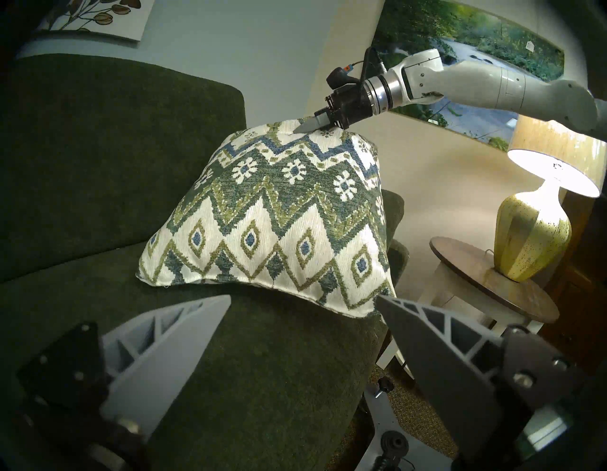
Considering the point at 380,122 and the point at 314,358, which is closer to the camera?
the point at 314,358

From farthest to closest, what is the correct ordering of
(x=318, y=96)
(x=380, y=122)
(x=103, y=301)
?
(x=318, y=96), (x=380, y=122), (x=103, y=301)

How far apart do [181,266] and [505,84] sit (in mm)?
649

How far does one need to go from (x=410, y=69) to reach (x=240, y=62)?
0.962 meters

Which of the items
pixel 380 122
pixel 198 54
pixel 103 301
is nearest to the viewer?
pixel 103 301

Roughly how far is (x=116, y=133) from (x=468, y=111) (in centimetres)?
160.4

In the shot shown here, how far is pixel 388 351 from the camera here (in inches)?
41.95

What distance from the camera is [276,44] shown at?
1.130 metres

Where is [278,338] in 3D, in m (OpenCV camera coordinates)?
(-0.040, 0.170, 0.376)

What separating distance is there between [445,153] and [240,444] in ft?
5.130

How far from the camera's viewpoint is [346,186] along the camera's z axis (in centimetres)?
35.2

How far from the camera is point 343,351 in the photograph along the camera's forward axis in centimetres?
40.0

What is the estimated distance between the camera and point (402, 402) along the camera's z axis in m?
0.931

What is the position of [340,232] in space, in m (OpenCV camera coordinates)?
(0.052, -0.005, 0.311)

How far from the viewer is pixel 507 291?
68.0 cm

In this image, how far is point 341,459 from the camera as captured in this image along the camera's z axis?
0.627 m

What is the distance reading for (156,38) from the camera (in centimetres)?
66.2

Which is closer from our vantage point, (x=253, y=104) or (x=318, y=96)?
(x=253, y=104)

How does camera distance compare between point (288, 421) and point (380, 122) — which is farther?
point (380, 122)

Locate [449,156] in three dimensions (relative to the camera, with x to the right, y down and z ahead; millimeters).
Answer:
(862, -472, 1259)

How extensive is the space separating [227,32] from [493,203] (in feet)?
5.338

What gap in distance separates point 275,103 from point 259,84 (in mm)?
193

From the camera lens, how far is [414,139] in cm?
134.2
